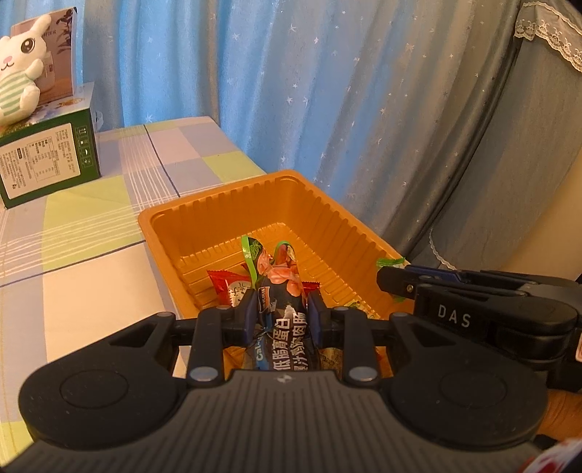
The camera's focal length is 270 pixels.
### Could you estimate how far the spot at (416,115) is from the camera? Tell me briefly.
808 mm.

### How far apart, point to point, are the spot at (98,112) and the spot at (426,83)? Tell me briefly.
Approximately 972 mm.

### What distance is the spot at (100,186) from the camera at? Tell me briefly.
Estimated at 365 mm.

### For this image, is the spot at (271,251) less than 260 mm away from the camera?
nope

